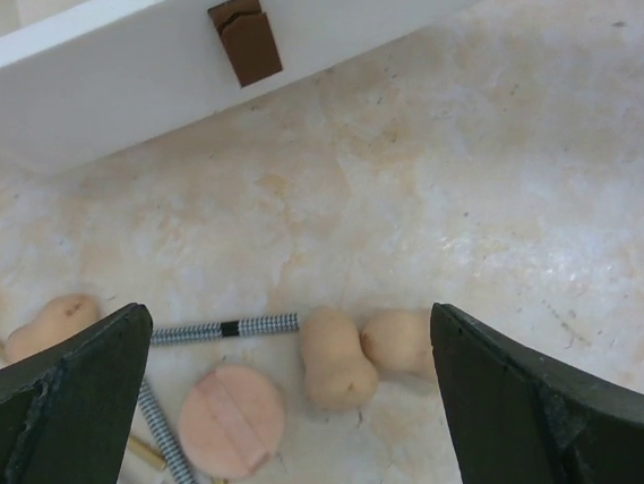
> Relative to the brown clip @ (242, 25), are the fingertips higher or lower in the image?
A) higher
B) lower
B
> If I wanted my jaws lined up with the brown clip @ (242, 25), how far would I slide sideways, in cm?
Left 1.8 centimeters
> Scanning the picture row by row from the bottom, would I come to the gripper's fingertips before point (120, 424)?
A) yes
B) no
B
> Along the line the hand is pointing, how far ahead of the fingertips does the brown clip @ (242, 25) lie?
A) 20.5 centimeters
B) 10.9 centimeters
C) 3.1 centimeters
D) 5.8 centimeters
B
